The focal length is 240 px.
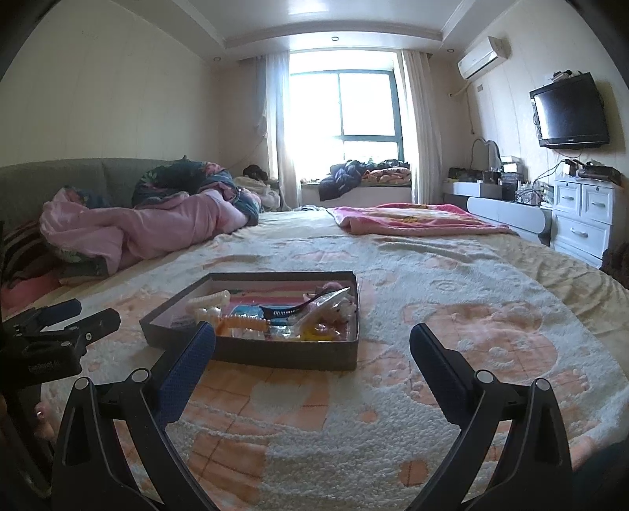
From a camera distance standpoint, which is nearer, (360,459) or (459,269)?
(360,459)

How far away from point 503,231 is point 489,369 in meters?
0.910

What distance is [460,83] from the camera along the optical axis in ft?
6.894

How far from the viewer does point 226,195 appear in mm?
1267

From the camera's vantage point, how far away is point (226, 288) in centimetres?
48.6

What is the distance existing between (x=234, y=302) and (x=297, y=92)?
367.3 cm

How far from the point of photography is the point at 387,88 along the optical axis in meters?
2.937

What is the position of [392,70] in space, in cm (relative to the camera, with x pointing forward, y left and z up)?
(278.8, -125.7, 294.0)

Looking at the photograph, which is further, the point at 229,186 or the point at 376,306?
the point at 229,186

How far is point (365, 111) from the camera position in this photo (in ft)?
10.178

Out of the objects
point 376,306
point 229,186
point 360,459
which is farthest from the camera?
point 229,186

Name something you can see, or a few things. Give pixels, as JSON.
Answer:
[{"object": "window", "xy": [354, 106]}, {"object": "television", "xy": [570, 112]}]

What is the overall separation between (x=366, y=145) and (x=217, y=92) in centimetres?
231.4

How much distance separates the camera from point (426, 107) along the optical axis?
2.327 meters

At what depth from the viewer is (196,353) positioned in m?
0.086

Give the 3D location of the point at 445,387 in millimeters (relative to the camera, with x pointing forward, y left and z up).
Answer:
(69, -49, -48)

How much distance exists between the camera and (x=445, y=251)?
0.594 meters

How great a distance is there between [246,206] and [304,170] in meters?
1.955
